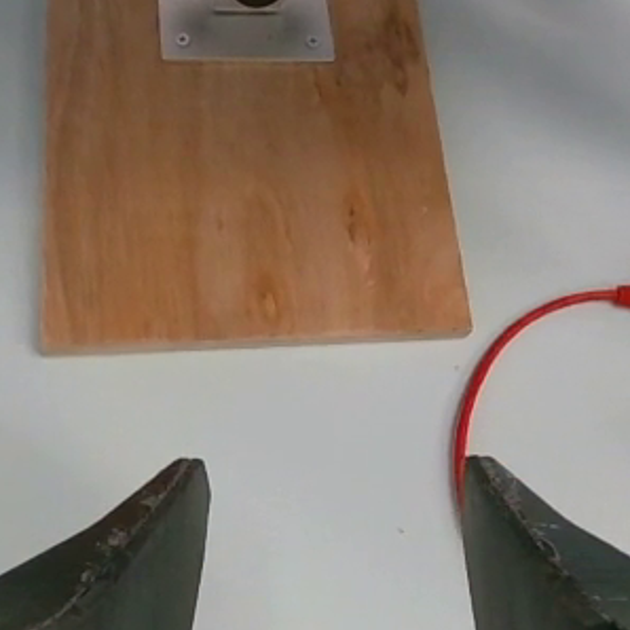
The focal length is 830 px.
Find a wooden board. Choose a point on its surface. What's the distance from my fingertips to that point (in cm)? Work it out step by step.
Where the fingertips would meet: pixel (331, 480), depth ~ 14.9 cm
Wooden board: pixel (237, 168), depth ~ 45.5 cm
Forward = object depth - fingertip depth = 45.5 - 14.9 = 30.6 cm
Right of the fingertips ~ -5.5 cm
Down from the fingertips ~ -13.6 cm
Distance = sqrt(forward**2 + right**2 + down**2) = sqrt(30.6**2 + (-5.5)**2 + (-13.6)**2) = 33.9 cm
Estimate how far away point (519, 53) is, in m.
0.525
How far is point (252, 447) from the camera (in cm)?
41.6
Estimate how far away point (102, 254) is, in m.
0.427
